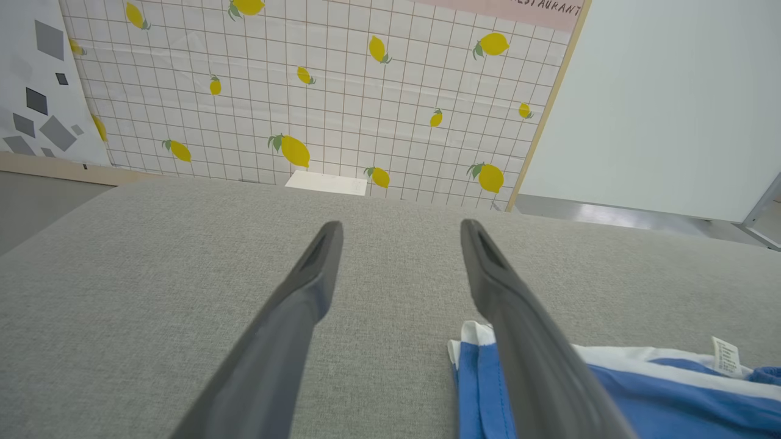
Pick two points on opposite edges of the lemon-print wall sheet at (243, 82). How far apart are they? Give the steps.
Actual size ≈ 121.1 cm
Endpoints: (76, 64), (540, 115)
Apparent size = √((540 - 76)² + (115 - 64)²) = 467 px
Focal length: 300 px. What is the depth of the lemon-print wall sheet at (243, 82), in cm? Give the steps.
Distance = focal length · actual size / apparent size = 300 · 121.1 / 467 = 77.8 cm
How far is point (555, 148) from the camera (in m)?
1.005
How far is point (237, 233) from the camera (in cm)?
28.1
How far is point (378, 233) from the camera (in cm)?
31.1
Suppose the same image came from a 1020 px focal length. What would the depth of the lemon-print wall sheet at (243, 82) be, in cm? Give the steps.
Distance = focal length · actual size / apparent size = 1020 · 121.1 / 467 = 264.5 cm
